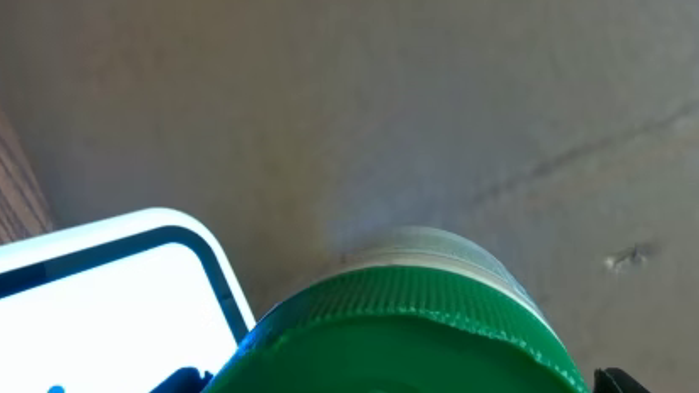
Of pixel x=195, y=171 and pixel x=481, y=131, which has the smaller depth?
Pixel x=481, y=131
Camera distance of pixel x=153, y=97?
257 mm
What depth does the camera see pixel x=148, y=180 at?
261 mm
